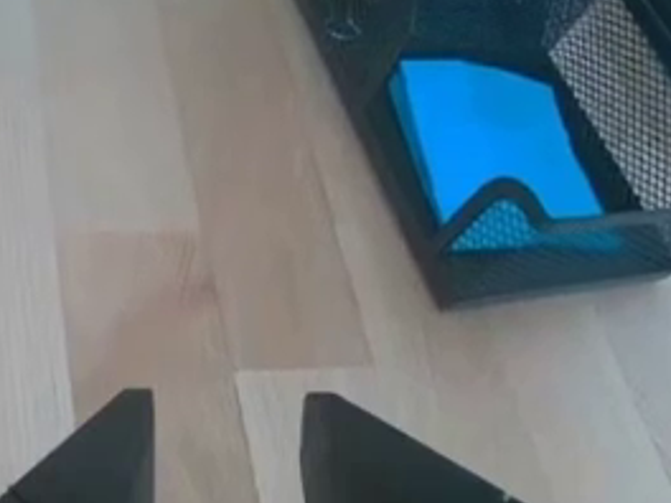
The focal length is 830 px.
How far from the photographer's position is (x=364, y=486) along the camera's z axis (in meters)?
0.082

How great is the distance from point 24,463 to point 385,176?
163 millimetres

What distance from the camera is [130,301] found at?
9.28 inches

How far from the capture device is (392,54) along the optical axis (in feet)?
0.982

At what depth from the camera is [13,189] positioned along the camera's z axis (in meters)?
0.239

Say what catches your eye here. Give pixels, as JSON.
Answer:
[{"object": "black mesh organizer", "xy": [514, 69]}]

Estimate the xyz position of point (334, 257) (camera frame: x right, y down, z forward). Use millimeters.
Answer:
(-2, 2, 278)

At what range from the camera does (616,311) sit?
31.9 centimetres

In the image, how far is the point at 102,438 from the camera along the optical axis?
3.33 inches

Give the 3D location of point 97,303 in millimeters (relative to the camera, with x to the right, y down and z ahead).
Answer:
(-69, 15, 231)

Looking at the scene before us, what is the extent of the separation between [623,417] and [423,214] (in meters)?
0.093

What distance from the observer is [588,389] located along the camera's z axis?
0.293 metres

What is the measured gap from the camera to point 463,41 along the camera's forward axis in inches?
12.81

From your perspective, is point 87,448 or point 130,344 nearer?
point 87,448

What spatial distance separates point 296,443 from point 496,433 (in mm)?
68

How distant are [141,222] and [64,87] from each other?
0.188 feet

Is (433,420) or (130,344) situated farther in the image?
(433,420)

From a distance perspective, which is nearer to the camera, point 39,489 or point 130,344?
point 39,489
